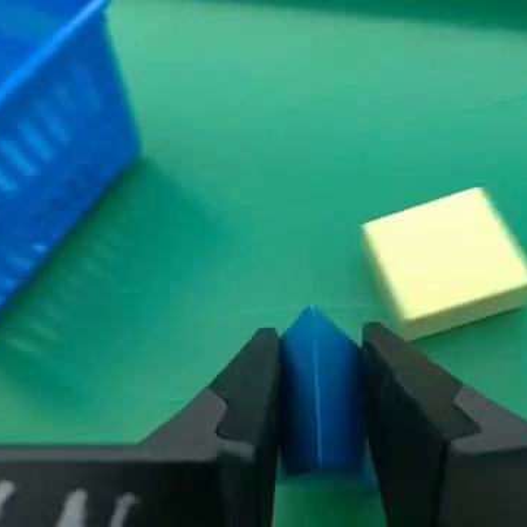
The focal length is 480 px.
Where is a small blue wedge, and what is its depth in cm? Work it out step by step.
Pixel: (318, 384)
Edges: (325, 315), (328, 474)
Size in the image = √((328 - 325)² + (474 - 315)²) = 159 px
True size ≈ 2.8 cm
Depth = focal length × true size / size in the image = 480 × 2.8 / 159 = 8.5 cm
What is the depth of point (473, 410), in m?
0.07
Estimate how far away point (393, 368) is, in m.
0.08
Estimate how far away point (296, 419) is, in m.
0.08
